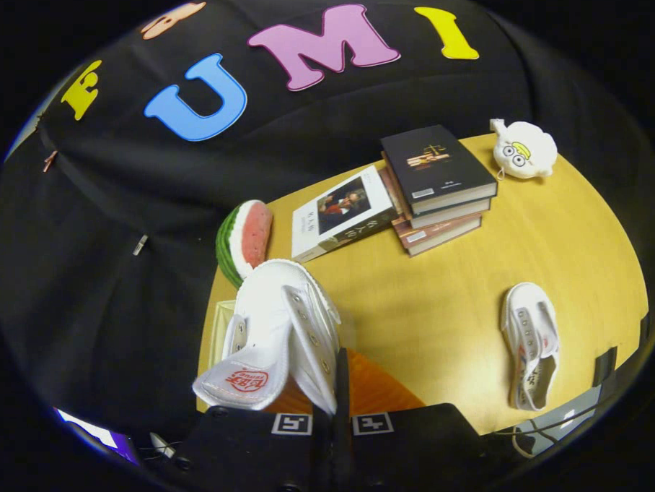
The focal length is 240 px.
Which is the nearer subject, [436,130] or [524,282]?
[524,282]

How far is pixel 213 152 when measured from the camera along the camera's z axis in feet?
2.278

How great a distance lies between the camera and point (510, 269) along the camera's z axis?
0.332 metres

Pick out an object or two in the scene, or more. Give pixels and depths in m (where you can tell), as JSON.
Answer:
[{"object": "white canvas shoe", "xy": [277, 329]}, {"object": "table", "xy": [433, 321], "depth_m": 0.355}]

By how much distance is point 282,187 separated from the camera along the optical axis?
847 mm

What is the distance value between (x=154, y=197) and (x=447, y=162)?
102.5 centimetres

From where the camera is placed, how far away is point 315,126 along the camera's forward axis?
0.661 meters

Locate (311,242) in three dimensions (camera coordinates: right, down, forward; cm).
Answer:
(-3.7, -1.0, 53.6)

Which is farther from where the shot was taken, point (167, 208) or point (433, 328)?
point (167, 208)

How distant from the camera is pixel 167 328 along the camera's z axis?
32.90 inches

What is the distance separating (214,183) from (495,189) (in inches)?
34.17

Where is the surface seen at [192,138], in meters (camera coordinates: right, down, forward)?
(-0.460, -0.429, 0.636)

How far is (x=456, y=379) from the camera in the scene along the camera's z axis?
27.3 centimetres

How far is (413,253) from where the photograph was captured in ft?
1.448

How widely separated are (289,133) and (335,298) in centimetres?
59.0

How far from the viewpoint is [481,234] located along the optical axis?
39.9 cm

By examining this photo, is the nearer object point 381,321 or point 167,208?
point 381,321

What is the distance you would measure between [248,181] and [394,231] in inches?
22.95
